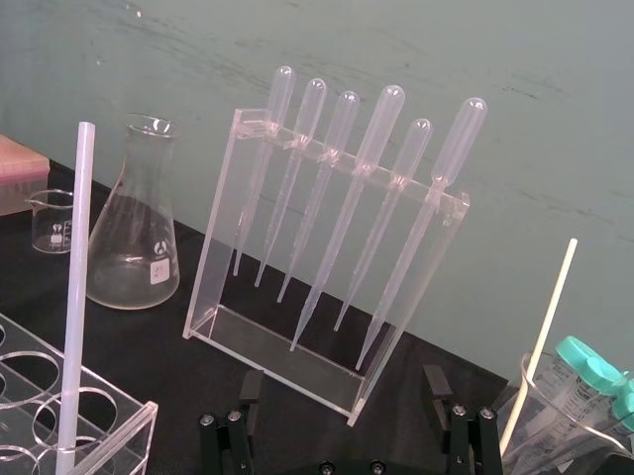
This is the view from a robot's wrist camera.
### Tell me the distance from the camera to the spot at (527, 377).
about 0.243 metres

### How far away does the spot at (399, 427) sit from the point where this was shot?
about 0.308 metres

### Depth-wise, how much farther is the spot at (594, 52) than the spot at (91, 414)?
about 0.272 metres

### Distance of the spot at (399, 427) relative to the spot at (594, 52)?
about 0.540 metres

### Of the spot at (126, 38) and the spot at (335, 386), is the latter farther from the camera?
no

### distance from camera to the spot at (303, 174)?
about 0.673 metres

